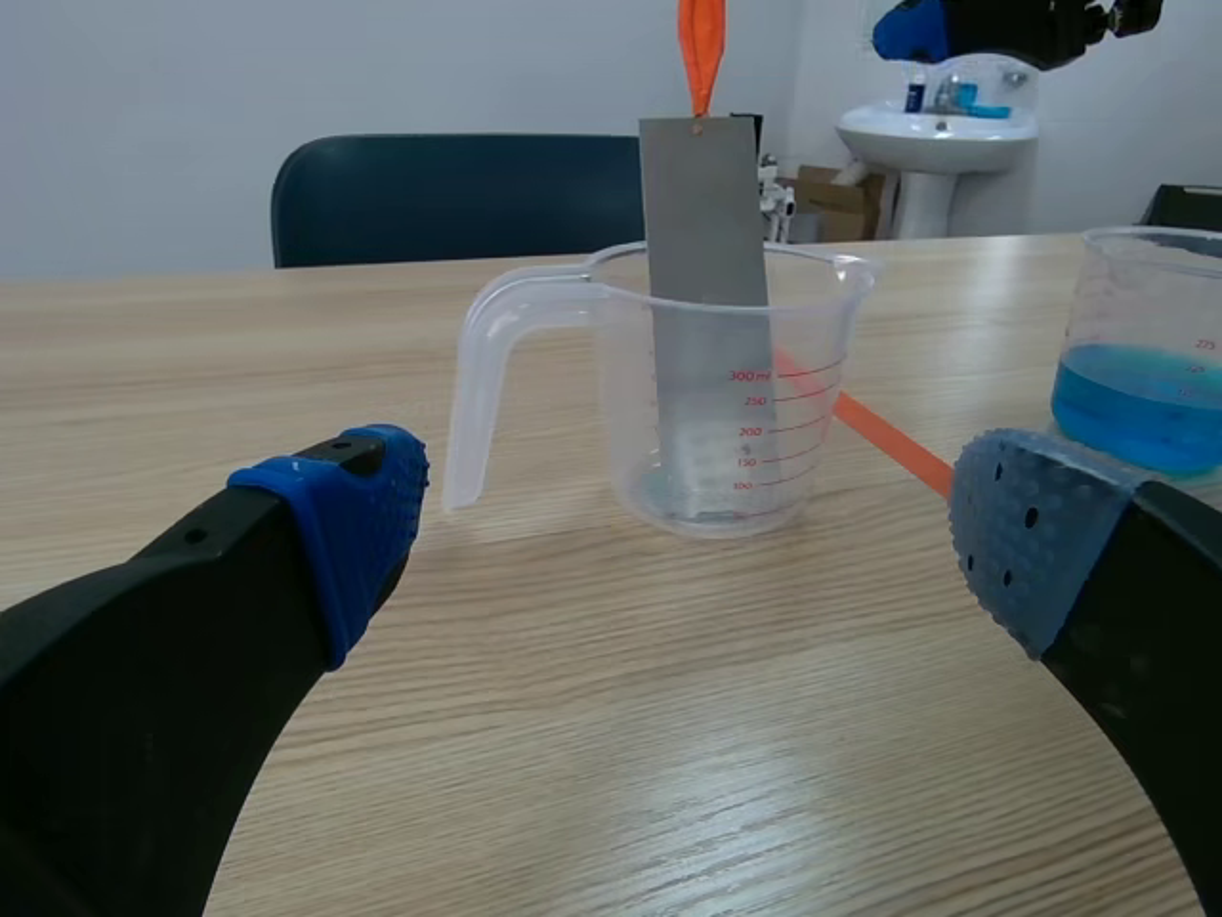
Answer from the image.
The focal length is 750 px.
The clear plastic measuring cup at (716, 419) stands 3.5 inches high.
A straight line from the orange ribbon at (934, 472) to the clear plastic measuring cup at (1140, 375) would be 3.5 inches long.
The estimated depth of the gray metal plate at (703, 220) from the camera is 10.8 inches.
